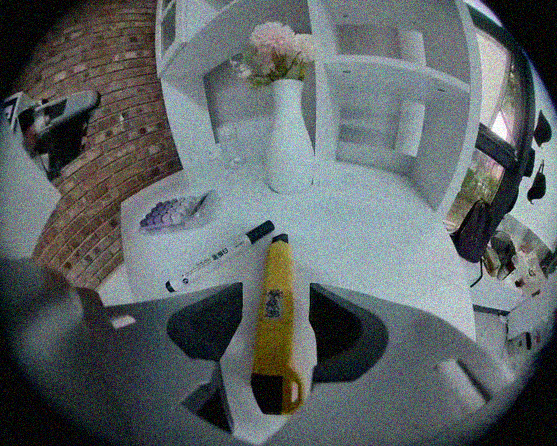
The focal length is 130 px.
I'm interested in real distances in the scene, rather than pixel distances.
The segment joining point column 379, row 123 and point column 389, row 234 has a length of 18.7 inches.
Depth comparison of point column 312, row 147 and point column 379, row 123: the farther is point column 379, row 123.
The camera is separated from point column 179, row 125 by 18.8 inches.
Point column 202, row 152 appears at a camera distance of 25.4 inches.
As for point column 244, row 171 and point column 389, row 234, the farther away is point column 244, row 171.
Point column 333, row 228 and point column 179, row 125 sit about 31.9 inches from each other.
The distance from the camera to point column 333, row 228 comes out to 6.8 inches.
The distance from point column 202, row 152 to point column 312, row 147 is 27.2 inches.
